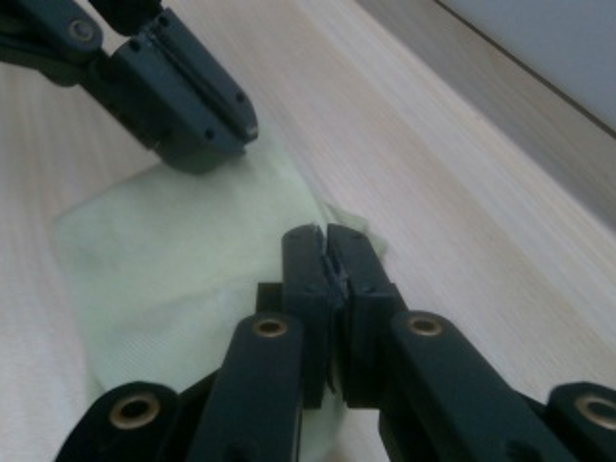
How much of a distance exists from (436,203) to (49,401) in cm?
14.1

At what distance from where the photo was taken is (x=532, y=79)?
0.591 ft

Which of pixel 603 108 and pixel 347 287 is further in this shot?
pixel 603 108

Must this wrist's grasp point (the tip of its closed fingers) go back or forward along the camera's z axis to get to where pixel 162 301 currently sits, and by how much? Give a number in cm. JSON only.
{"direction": "forward", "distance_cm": 1.9}

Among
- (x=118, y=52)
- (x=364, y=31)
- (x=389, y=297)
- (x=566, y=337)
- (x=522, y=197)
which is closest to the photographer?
(x=389, y=297)

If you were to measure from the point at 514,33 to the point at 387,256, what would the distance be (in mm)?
110

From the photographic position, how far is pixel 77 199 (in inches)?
6.11

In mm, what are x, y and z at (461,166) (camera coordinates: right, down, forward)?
(57, -24, 160)

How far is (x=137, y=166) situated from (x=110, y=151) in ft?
0.051

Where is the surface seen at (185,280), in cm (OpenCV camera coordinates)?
(-4.1, 1.6, 13.7)

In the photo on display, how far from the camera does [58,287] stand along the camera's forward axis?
0.138 metres

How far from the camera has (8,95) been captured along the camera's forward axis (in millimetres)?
183

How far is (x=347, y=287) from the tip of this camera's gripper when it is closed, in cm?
4.5

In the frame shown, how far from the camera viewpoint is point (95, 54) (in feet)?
0.314

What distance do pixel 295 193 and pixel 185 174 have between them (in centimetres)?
4.4

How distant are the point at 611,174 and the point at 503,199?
0.135 ft

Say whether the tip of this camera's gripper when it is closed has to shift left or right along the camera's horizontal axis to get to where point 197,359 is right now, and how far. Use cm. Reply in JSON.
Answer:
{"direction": "left", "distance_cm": 3.3}

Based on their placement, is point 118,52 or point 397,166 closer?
point 118,52

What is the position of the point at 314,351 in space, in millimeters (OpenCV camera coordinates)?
(1, 19, 65)

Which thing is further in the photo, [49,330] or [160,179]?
[160,179]

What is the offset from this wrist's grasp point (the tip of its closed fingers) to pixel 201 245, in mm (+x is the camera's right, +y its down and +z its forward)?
(-39, -1, 32)

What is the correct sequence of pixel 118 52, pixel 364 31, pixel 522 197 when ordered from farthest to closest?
pixel 364 31
pixel 522 197
pixel 118 52

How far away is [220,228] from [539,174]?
118 mm

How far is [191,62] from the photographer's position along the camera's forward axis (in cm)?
10.9

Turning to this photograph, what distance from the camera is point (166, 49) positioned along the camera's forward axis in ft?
0.357

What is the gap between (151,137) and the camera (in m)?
0.111

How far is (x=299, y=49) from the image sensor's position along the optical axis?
0.193 meters
